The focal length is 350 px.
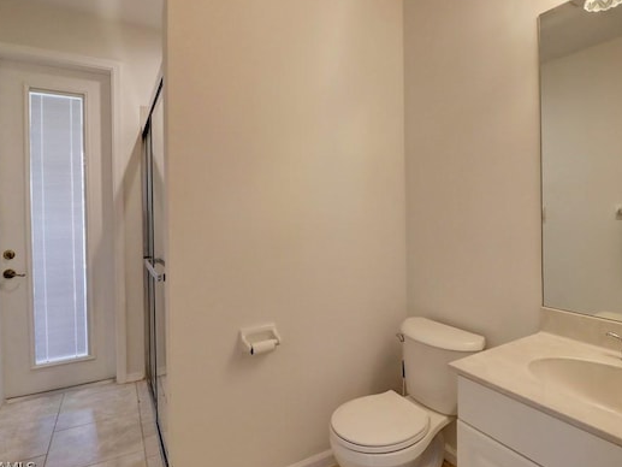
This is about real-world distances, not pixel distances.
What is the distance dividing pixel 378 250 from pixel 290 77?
0.98 m

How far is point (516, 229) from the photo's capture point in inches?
54.9

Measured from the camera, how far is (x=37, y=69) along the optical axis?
100 inches

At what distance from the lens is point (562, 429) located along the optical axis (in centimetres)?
80

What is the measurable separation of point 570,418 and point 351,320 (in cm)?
113

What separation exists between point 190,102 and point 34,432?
212 centimetres

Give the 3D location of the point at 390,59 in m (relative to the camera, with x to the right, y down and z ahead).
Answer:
(0.44, -0.97, 1.91)

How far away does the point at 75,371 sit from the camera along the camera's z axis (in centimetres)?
271

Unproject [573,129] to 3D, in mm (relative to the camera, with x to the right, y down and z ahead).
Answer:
(958, -380, 1204)

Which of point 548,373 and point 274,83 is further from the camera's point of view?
point 274,83

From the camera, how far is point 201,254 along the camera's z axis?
1476 mm

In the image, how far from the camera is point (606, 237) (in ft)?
3.74

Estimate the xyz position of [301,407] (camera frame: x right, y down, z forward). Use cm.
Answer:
(-4, 83, 171)

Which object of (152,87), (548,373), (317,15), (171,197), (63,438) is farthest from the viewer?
(152,87)

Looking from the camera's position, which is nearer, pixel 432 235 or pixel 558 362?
pixel 558 362

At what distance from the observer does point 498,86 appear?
1.44 m

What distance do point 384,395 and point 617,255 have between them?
1095 mm

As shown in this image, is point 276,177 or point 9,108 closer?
point 276,177

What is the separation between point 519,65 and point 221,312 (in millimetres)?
1595

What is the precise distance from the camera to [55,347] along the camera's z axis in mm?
2672

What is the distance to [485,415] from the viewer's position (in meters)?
0.99

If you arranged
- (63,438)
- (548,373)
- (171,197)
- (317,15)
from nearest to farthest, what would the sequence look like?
(548,373), (171,197), (317,15), (63,438)

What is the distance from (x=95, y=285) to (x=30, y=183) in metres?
0.81
